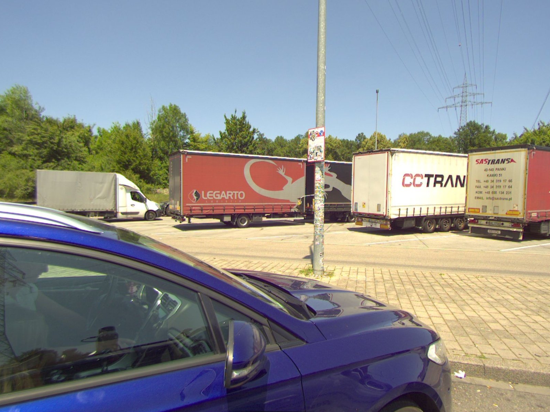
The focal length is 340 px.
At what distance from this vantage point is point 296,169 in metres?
20.9

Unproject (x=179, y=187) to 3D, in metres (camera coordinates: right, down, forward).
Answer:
(-4.88, -0.88, 17.27)

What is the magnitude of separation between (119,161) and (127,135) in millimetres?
2978

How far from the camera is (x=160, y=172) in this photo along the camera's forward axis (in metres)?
40.5

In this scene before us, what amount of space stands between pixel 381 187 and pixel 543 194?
280 inches

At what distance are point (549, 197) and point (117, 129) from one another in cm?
3841

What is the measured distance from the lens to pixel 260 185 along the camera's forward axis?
1967cm

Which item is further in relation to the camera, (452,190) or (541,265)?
(452,190)

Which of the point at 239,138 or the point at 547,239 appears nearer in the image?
the point at 547,239

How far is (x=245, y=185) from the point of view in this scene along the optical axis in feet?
63.0

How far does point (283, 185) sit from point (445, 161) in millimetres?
8970

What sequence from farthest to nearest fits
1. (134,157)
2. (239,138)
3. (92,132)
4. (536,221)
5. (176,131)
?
(92,132), (239,138), (176,131), (134,157), (536,221)

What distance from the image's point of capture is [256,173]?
19439mm

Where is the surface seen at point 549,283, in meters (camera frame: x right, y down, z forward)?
(4.88, 1.32, 6.01)

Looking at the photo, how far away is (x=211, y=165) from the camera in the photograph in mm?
18054

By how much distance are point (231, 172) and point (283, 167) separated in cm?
337

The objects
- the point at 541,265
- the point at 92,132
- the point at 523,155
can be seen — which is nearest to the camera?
the point at 541,265

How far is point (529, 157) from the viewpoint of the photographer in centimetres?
1438

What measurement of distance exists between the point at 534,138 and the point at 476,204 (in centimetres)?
2904

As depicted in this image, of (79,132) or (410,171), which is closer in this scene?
(410,171)

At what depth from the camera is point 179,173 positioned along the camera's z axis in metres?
17.3

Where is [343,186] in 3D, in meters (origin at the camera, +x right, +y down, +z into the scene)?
(4.61, -1.25, 22.84)

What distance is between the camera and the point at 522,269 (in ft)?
26.0
